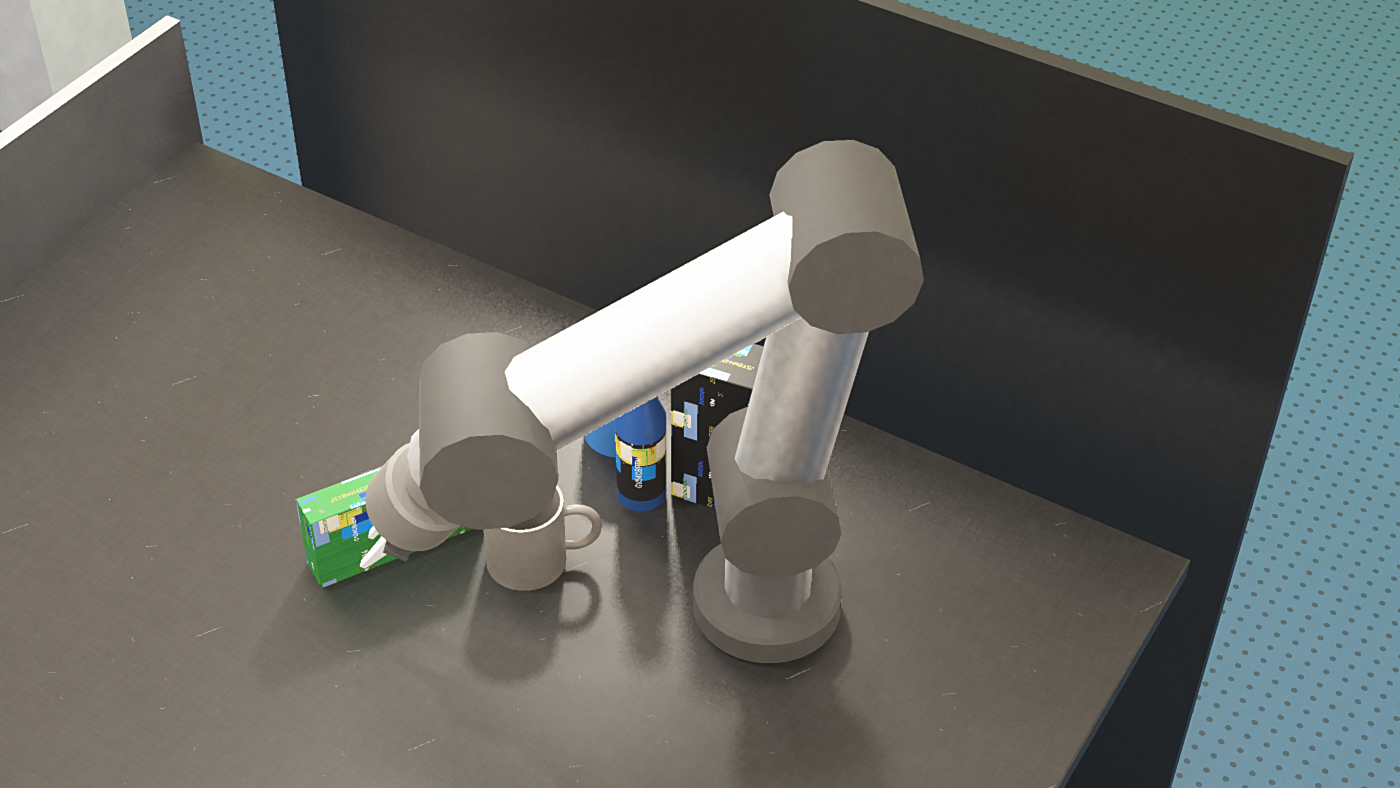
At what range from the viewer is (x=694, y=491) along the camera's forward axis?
211.8 cm

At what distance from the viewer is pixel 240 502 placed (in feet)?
6.967

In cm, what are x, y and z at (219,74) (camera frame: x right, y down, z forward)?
(-91.2, -60.7, 393.5)

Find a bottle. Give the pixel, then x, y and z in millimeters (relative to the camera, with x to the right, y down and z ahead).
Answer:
(641, 456), at (-58, 62, 2065)

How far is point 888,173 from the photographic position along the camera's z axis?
1.710m

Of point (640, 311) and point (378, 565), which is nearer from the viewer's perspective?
point (640, 311)

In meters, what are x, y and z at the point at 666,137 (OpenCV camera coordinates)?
(-0.039, -0.296, 2.392)

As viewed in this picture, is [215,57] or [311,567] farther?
[215,57]

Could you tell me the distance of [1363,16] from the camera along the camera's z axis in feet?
13.516

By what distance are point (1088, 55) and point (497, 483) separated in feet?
8.641

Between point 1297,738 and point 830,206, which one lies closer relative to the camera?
point 830,206

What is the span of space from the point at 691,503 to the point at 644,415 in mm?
139

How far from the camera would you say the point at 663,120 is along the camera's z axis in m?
2.378

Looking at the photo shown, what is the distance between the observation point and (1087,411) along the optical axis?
2.301 metres

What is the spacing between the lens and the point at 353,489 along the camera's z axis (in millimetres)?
2010

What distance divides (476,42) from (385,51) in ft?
0.517

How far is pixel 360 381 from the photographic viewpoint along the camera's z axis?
88.74 inches

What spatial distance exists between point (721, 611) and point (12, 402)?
82.1 cm
